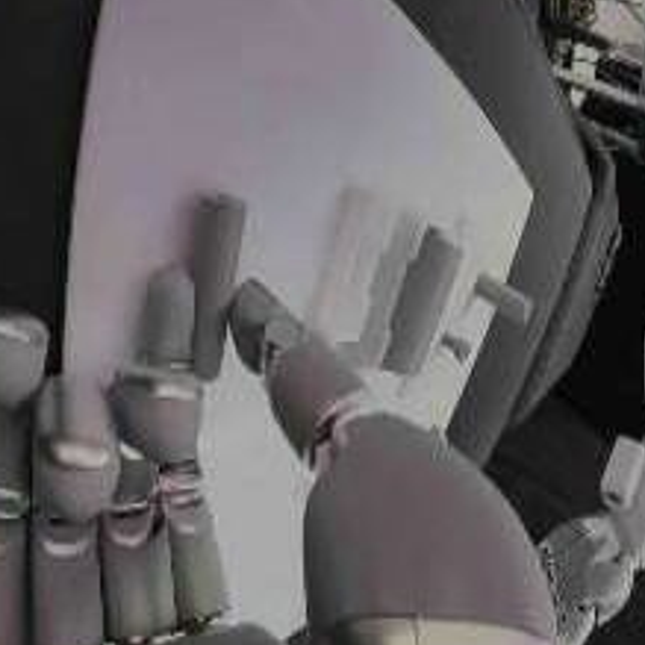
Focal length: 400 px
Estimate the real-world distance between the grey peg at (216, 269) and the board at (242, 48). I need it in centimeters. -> approx. 6 centimeters
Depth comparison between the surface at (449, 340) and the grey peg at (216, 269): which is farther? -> the surface at (449, 340)
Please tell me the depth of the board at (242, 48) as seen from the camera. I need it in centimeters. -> approx. 11 centimeters
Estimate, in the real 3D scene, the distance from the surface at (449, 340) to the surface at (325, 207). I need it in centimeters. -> approx. 16 centimeters
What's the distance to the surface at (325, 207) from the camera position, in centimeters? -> approx. 16 centimeters
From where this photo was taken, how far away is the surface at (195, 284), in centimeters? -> approx. 12 centimeters
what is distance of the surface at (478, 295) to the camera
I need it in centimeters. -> approx. 30 centimeters
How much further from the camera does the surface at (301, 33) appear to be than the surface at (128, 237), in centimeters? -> approx. 2 centimeters
